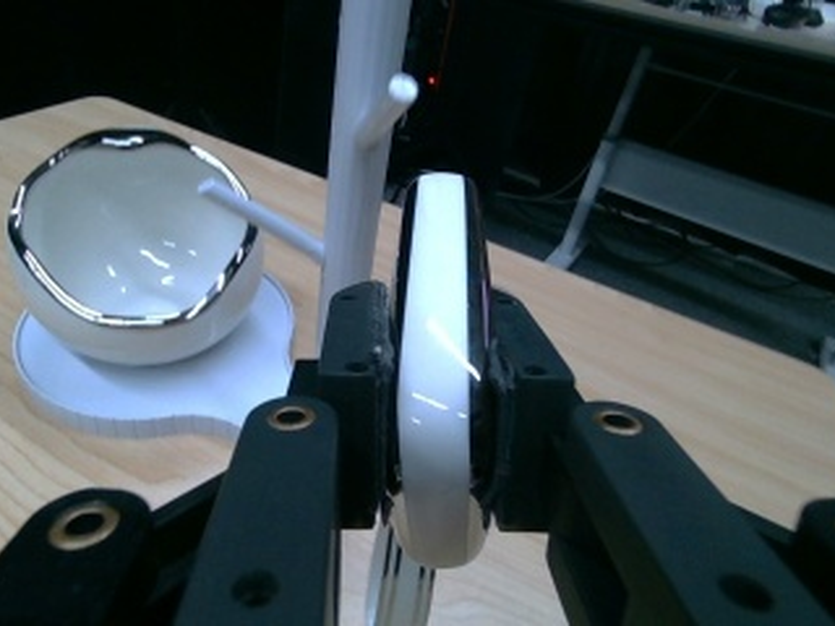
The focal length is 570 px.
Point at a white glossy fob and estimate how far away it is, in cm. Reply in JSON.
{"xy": [442, 285], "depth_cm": 9.2}
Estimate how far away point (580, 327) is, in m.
0.425
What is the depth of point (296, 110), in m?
1.478
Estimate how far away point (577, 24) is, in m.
0.925
